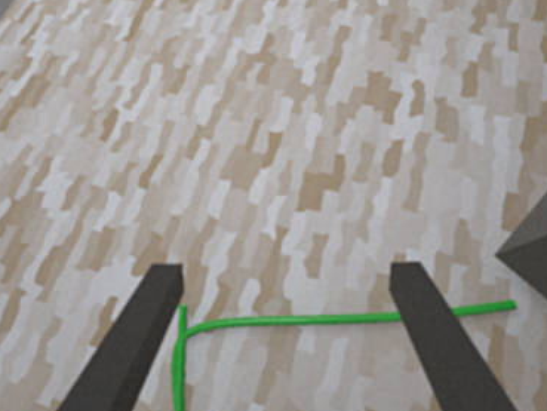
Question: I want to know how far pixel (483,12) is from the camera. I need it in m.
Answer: It's roughly 0.313 meters from the lens.

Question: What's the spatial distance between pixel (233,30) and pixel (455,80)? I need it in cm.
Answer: About 21.6 centimeters.

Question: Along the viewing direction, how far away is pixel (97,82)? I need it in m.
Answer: Depth: 0.370 meters.

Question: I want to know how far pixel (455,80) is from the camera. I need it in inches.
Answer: 11.9 inches or so.

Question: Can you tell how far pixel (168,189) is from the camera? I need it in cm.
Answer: Pixel (168,189) sits about 32.7 centimeters away.

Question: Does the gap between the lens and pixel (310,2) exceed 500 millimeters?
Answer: no

